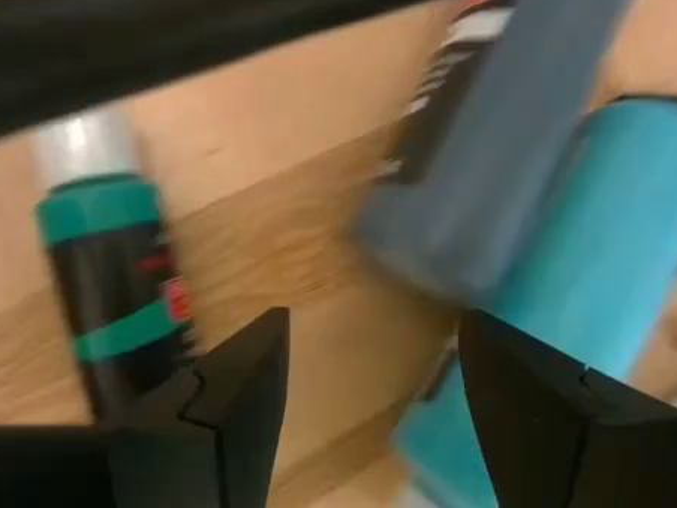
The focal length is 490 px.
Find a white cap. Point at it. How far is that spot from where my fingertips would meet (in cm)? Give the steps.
Where the fingertips would meet: pixel (374, 327), depth ≈ 11.0 cm
White cap: pixel (84, 141), depth ≈ 12.6 cm
Forward = object depth - fingertip depth = 12.6 - 11.0 = 1.6 cm
Right of the fingertips ≈ -7.4 cm
Down from the fingertips ≈ -4.5 cm
Distance = √(forward² + right² + down²) = √(1.6² + (-7.4)² + (-4.5)²) = 8.8 cm
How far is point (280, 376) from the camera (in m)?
0.093
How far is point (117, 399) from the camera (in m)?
0.124
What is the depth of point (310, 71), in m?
0.170
